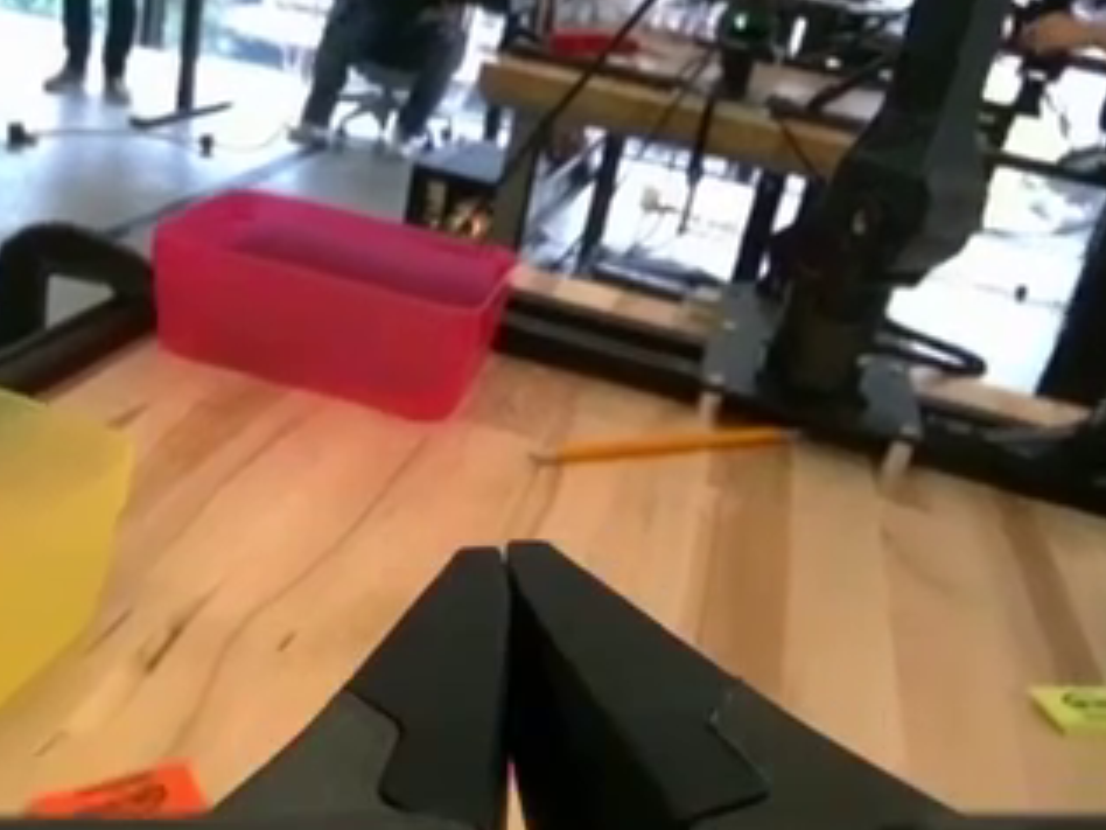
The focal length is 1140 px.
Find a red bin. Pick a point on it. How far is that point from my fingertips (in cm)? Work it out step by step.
Where the fingertips would meet: pixel (498, 594), depth ≈ 11.0 cm
Red bin: pixel (323, 299), depth ≈ 58.5 cm
Forward = object depth - fingertip depth = 58.5 - 11.0 = 47.5 cm
Right of the fingertips ≈ -4.6 cm
Down from the fingertips ≈ -6.9 cm
Total distance = √(forward² + right² + down²) = √(47.5² + (-4.6)² + (-6.9)²) = 48.2 cm
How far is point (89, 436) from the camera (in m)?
0.390
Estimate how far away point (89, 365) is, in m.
0.590
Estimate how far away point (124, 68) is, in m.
4.280
